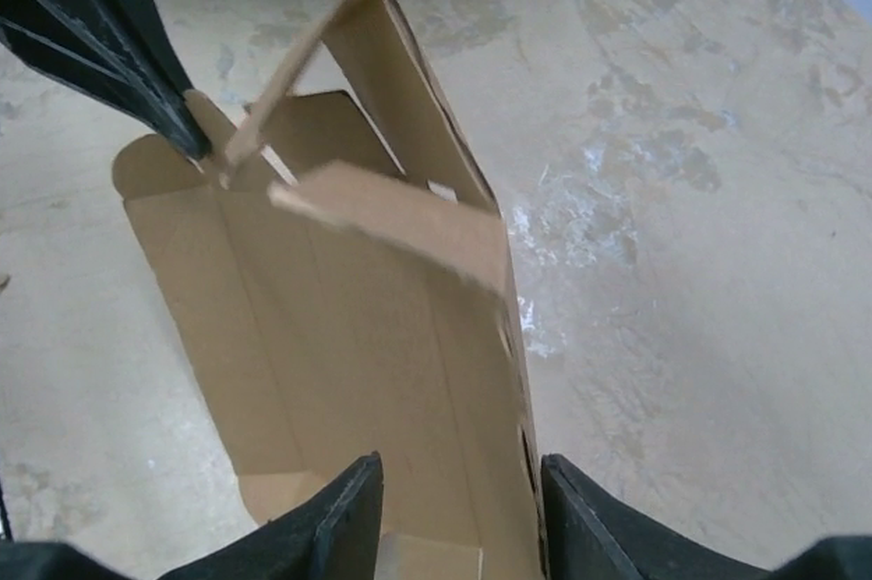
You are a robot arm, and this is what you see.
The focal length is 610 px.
* **camera range to the cardboard at column 334, row 275:** 25 cm
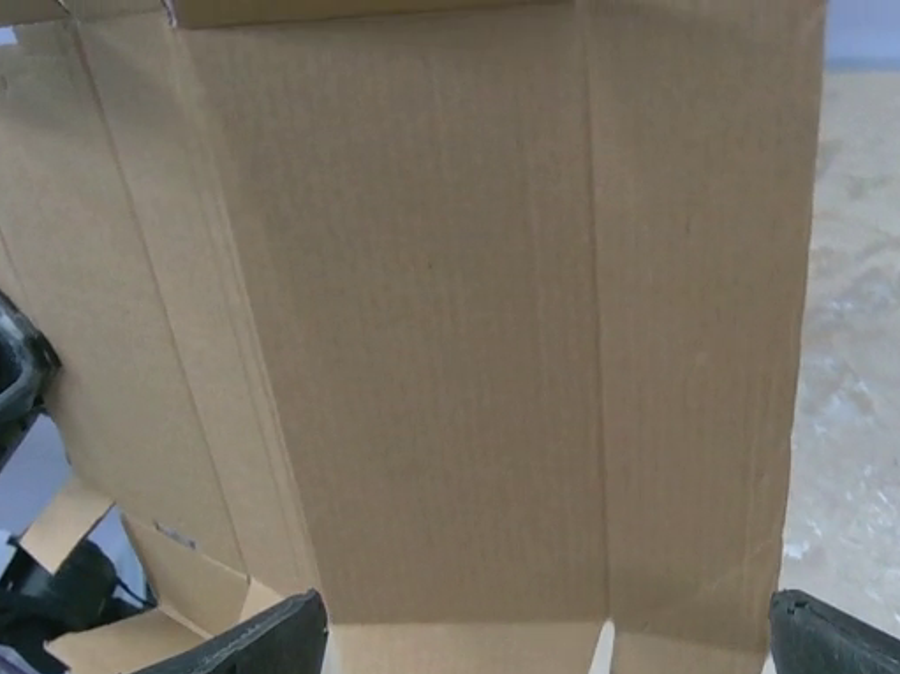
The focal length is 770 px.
* **camera range to the cardboard at column 397, row 247:** 16 cm
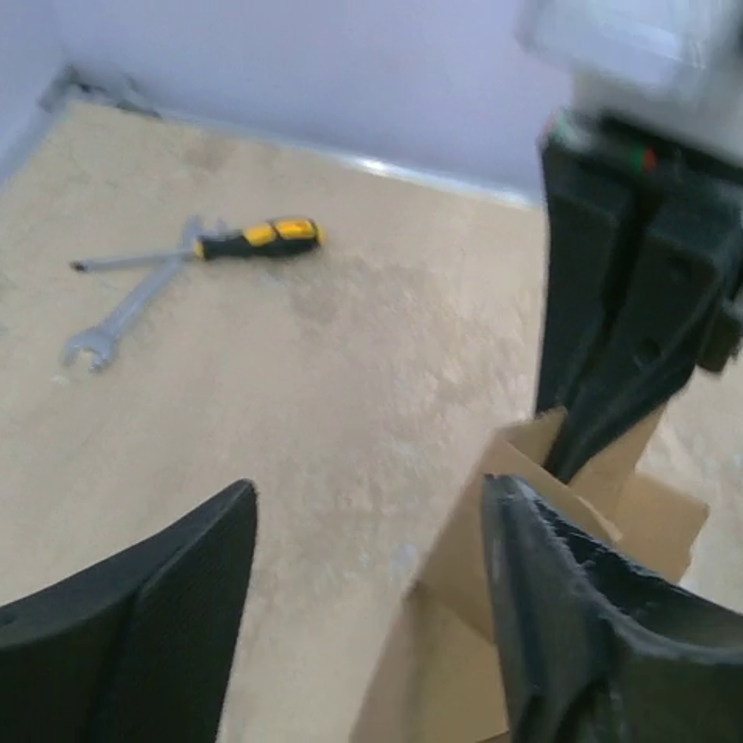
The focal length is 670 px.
* **camera range to the screwdriver at column 279, row 239:** 54 cm
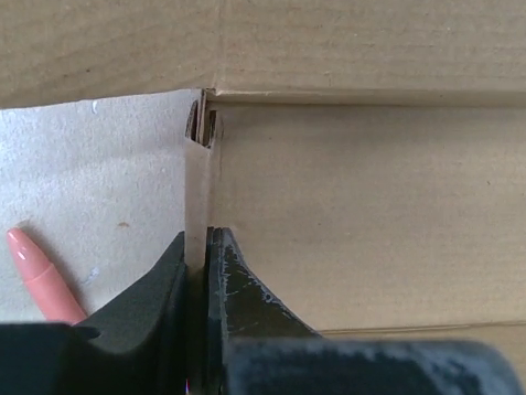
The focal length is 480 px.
* **camera range to the pen at column 47, row 288:** 15 cm
